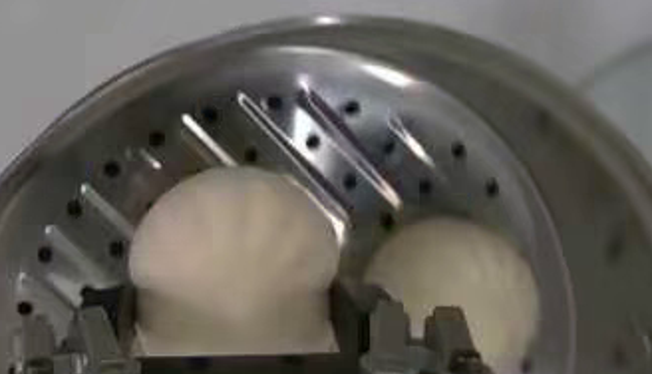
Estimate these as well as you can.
Give me the range from the camera to the spot at column 615, row 219.
11.2 in
The spot at column 462, row 16 vs the spot at column 66, row 86: how much deeper into the scene is the first?
2.6 in
Say the depth of the spot at column 434, row 126.
11.9 in
How much distance separates the camera from the spot at column 98, row 168?
10.3 in
Distance of the spot at column 32, row 82 from the lens?
15.2 in
How far from the camera would you say the spot at column 563, row 227 is?
12.4 in
